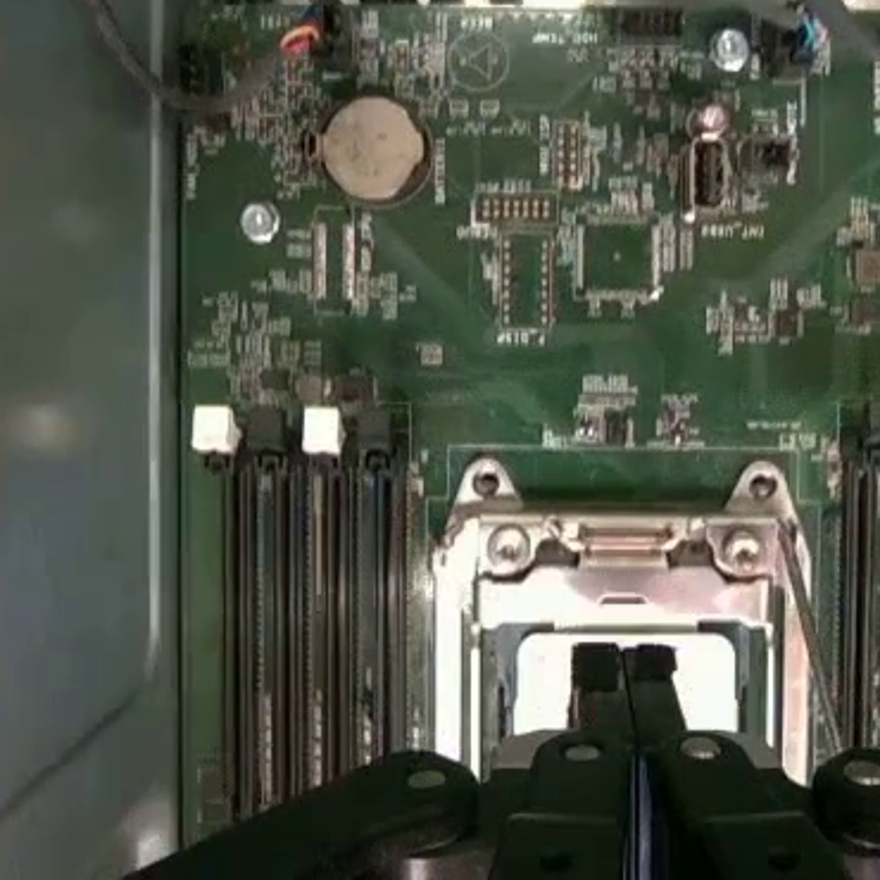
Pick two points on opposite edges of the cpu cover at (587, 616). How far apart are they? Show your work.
True span ~ 7.6 cm
Opposite edges: (435, 614), (813, 621)
Span in the image = sqrt((813 - 435)**2 + (621 - 614)**2) = 378 px
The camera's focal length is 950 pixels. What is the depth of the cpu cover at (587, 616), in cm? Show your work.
Distance from the camera = focal length * true span / span in the image = 950 * 7.6 / 378 = 19.1 cm
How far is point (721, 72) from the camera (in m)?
0.191
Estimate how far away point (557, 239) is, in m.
0.191
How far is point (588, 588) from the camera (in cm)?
18.5
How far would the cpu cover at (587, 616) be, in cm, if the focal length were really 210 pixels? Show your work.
Distance from the camera = focal length * true span / span in the image = 210 * 7.6 / 378 = 4.2 cm
